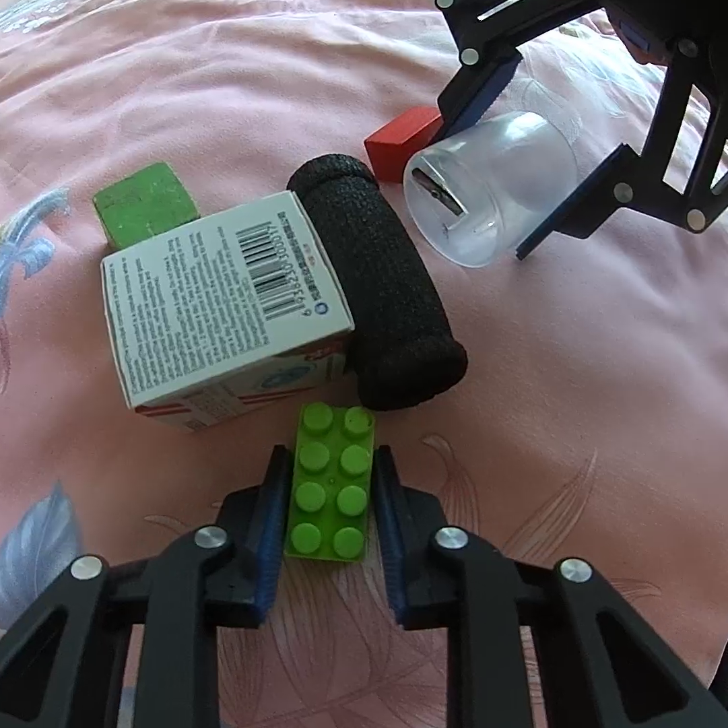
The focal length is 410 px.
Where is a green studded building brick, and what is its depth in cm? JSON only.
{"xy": [331, 484], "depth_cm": 10.1}
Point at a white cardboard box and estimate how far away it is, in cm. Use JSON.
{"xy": [223, 287], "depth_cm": 9.1}
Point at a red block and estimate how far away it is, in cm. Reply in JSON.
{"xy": [402, 139], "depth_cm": 14.7}
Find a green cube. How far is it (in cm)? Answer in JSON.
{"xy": [145, 201], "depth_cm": 11.7}
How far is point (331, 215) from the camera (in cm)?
11.8
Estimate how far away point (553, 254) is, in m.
0.146
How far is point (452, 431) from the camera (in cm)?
12.0
